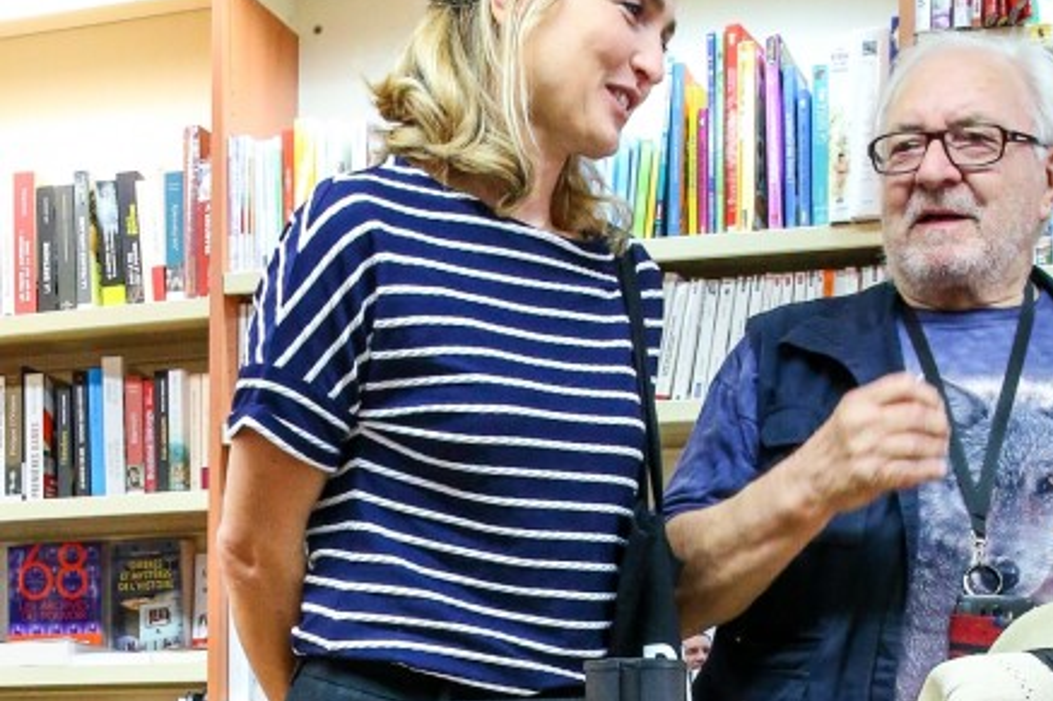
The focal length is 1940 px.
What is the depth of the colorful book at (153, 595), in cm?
363.9
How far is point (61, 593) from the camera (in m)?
3.713
